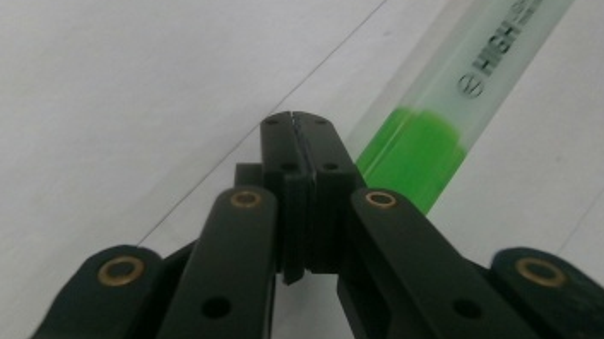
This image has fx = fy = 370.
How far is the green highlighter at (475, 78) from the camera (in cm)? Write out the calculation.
Actual span ≈ 2.6 cm
Endpoints: (437, 52), (503, 98)
Span in pixels = √((503 − 437)² + (98 − 52)²) = 80 px
Depth = focal length × actual span / span in pixels = 370 × 2.6 / 80 = 12.0 cm
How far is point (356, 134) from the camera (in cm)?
11.5
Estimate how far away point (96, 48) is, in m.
0.117
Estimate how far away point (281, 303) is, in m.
0.104
